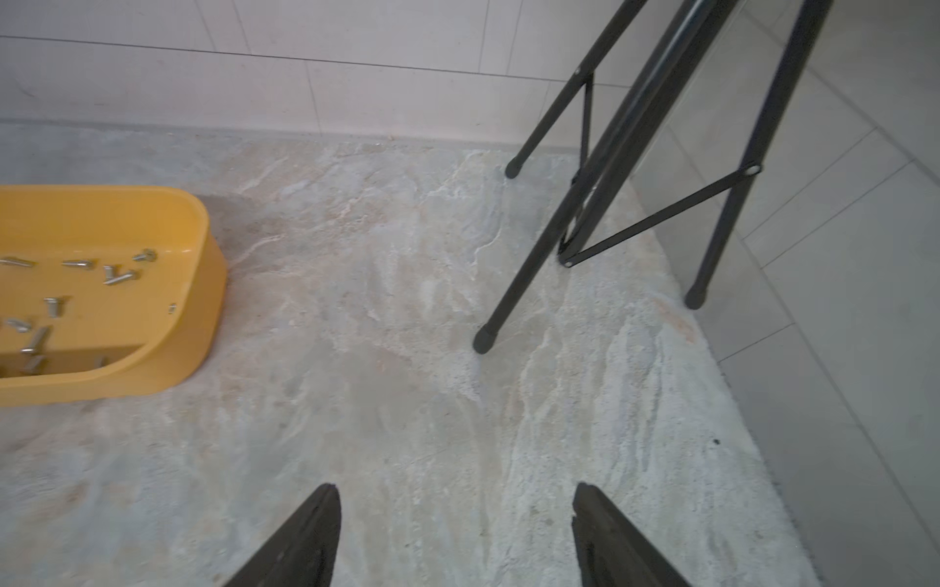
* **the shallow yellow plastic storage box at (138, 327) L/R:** Left.
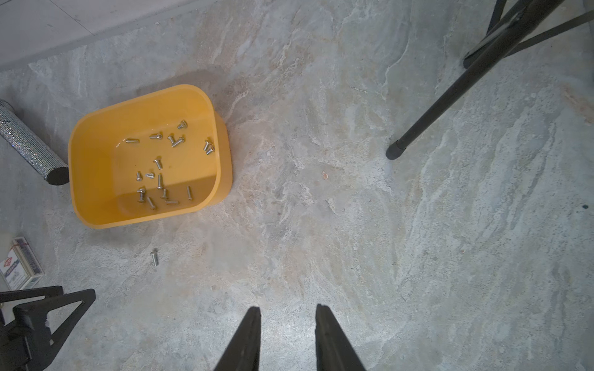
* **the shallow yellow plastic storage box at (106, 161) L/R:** Left.
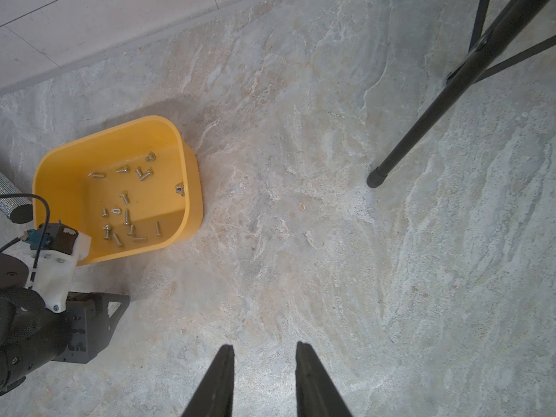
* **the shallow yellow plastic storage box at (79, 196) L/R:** Left.
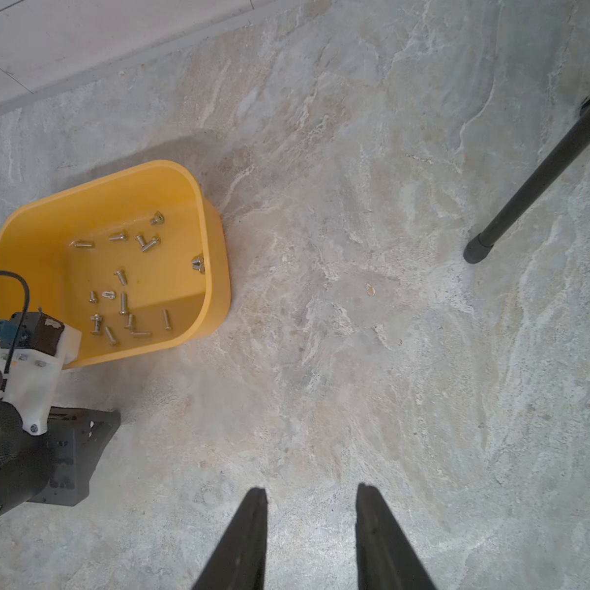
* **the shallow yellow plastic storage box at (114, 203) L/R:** Left.
